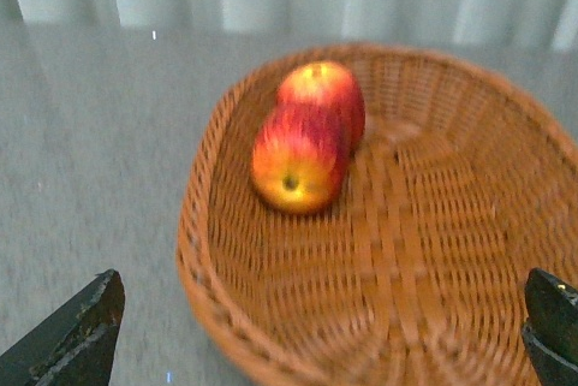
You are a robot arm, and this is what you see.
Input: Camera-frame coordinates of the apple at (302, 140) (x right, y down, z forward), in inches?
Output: (0.7, -0.9, 11.6)
